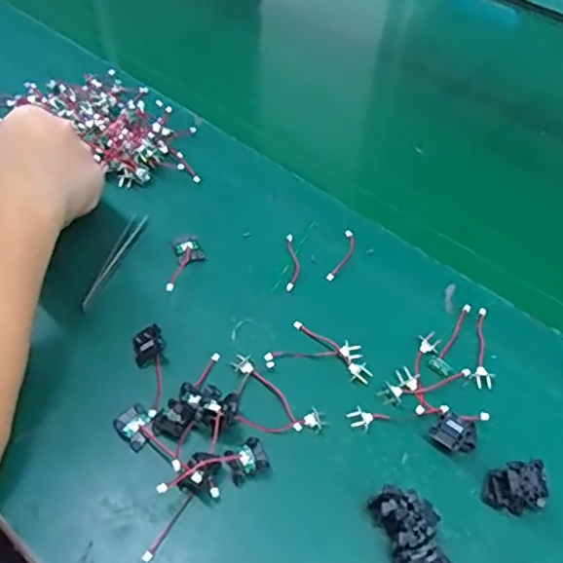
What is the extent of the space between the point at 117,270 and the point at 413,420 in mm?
246

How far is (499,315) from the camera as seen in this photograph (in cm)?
44.3

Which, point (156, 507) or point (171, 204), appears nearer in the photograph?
point (156, 507)

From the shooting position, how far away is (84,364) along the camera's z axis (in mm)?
406

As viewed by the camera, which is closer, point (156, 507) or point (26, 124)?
point (156, 507)

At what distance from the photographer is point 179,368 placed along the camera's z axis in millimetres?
404

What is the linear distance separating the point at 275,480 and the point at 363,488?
0.177 feet

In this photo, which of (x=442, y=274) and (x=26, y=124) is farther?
(x=442, y=274)

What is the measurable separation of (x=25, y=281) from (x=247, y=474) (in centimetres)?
17.7

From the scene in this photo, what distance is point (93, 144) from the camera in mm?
523

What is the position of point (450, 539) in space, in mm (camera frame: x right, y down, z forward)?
(98, 149, 340)

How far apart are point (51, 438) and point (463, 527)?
0.255 metres

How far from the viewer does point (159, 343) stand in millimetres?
405

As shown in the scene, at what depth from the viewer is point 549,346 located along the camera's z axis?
430 millimetres

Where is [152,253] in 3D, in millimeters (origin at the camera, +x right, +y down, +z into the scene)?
(-103, -22, 470)

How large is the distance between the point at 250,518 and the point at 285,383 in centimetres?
9.2

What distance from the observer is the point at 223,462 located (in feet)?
1.154

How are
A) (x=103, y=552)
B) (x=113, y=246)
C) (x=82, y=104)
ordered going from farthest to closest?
(x=82, y=104)
(x=113, y=246)
(x=103, y=552)

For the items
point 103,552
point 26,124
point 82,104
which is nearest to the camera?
point 103,552

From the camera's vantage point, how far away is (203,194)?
526mm

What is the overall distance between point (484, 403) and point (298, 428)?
4.94 inches

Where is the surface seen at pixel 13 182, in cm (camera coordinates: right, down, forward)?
(-16.2, -6.0, 35.5)

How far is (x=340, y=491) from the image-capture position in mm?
356
